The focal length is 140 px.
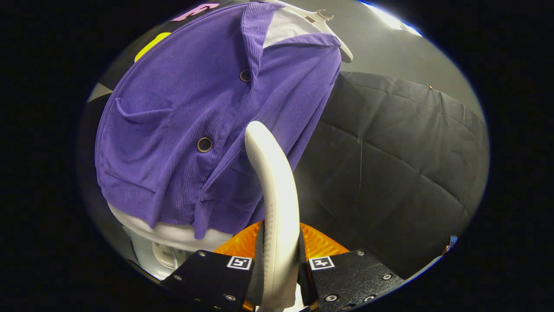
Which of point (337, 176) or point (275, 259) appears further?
point (337, 176)

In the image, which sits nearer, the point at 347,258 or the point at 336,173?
the point at 347,258

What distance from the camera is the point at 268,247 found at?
0.093 metres

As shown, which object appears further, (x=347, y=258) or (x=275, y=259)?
(x=275, y=259)

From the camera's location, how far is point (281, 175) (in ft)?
0.416

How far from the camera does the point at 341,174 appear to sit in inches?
22.24

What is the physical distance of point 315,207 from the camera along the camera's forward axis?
23.64 inches

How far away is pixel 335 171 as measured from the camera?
58.3 centimetres

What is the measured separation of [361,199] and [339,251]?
499 millimetres

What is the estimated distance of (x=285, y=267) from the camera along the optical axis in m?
0.078

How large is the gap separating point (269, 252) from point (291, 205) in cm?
5.0

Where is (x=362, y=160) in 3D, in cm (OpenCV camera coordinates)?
(33.6, -0.8, 51.4)

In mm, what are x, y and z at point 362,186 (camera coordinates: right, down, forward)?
(323, 111, 493)

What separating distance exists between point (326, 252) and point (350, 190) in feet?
1.691

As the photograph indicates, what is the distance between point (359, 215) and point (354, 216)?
22 millimetres

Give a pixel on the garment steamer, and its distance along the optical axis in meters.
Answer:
(273, 195), 0.119 meters

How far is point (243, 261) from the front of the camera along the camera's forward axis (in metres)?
0.060

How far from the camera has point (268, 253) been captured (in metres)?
0.088
